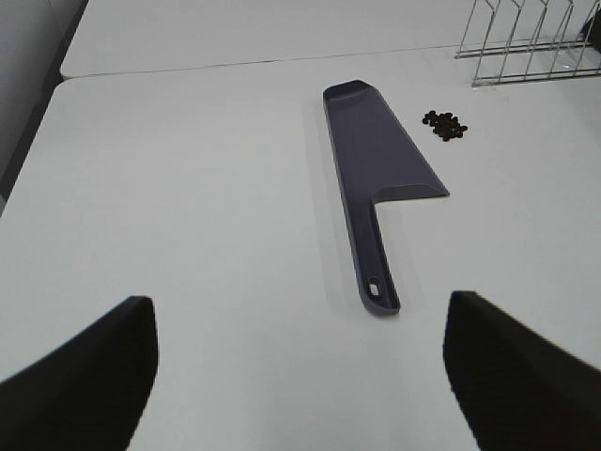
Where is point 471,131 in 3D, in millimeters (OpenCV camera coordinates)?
(214, -91, 577)

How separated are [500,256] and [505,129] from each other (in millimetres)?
206

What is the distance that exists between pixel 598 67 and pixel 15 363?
78.8 cm

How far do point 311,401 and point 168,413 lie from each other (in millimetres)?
109

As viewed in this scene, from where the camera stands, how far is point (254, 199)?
0.51 metres

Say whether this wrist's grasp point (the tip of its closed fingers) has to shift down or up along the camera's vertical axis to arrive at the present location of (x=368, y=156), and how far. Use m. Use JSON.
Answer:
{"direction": "up", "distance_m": 0.089}

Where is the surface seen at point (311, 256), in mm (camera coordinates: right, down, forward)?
(12, 51, 452)

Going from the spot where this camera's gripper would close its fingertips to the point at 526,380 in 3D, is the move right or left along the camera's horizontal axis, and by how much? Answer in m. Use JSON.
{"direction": "right", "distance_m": 0.041}

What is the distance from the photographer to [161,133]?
0.60 m

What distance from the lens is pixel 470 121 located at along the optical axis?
23.25 inches

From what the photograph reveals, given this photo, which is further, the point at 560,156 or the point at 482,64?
the point at 482,64

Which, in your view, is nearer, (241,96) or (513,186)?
(513,186)

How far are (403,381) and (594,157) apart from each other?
0.37m

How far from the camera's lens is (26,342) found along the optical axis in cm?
40.4

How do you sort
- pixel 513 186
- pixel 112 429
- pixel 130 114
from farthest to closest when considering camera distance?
pixel 130 114 > pixel 513 186 > pixel 112 429

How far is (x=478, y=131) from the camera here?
1.892 feet

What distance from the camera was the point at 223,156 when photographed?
562 mm

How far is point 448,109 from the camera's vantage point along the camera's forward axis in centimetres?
61.1

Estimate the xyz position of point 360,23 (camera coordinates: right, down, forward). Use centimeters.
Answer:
(10.2, -30.0, 77.4)

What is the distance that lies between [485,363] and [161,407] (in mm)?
322

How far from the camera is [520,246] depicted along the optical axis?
1.484 feet

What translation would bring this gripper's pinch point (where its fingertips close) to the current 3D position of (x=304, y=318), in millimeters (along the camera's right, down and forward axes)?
(5, 68, 284)

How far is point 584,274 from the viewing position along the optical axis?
0.43 metres

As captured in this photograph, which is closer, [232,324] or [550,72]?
[232,324]

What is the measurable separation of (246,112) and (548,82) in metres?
0.41

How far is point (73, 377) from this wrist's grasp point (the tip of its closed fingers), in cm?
5.6

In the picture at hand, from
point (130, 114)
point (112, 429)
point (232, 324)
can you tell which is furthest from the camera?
point (130, 114)
